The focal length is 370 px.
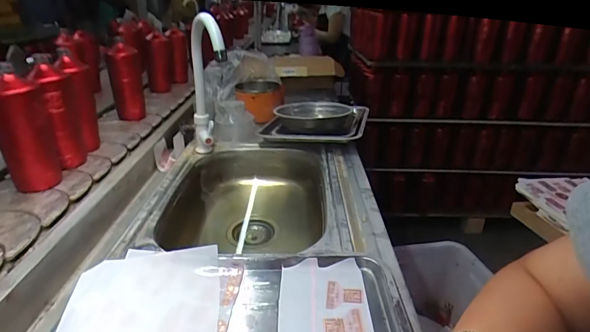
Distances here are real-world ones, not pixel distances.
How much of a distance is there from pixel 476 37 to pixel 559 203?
34.37 inches

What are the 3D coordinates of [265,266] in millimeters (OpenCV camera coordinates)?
(-40, 136, 505)

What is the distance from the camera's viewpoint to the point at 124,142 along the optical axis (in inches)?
34.47

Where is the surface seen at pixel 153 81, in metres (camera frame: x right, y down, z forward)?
(-0.502, -0.298, 1.326)

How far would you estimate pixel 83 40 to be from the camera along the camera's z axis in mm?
1196

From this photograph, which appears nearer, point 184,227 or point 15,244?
point 15,244

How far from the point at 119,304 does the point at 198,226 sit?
0.496m

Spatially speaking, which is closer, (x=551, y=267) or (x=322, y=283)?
(x=551, y=267)

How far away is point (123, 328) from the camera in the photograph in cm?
42.1

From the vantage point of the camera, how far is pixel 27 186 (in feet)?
2.169

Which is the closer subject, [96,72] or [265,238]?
[265,238]

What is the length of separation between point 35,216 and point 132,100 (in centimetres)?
48.7

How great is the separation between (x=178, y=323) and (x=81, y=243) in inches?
9.43

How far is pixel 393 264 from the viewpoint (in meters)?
0.505

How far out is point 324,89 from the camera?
1.360m

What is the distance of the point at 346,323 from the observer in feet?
1.391

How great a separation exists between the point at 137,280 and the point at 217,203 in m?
0.316

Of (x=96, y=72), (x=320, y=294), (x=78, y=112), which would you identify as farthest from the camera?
(x=96, y=72)

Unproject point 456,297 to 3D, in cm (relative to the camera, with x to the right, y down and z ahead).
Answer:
(53.5, 43.6, 123.8)

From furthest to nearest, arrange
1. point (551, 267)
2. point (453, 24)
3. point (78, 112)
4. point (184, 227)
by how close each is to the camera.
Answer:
point (453, 24)
point (184, 227)
point (78, 112)
point (551, 267)

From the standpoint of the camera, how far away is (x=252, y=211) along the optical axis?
78.2 centimetres

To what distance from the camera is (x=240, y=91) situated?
1.034m

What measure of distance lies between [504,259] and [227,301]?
5.843 feet
